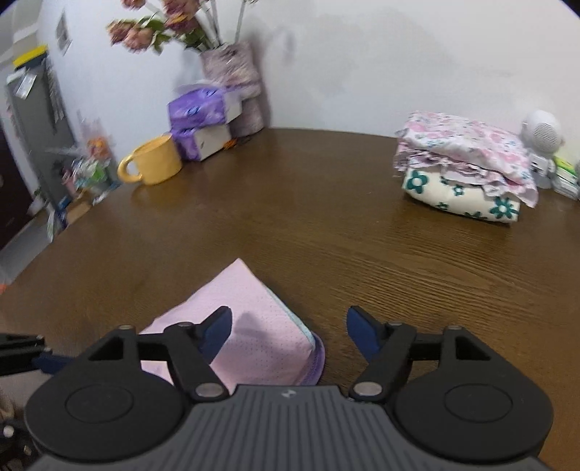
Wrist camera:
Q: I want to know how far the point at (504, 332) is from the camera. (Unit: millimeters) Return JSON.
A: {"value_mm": 166}
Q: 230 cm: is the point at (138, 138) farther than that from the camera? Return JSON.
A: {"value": false}
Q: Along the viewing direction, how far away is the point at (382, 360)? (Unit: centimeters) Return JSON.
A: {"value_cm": 6.8}
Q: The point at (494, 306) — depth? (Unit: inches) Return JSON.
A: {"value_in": 7.3}
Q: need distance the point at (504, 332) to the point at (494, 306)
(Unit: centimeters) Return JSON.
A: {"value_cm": 2.8}
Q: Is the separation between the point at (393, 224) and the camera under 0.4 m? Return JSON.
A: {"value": true}
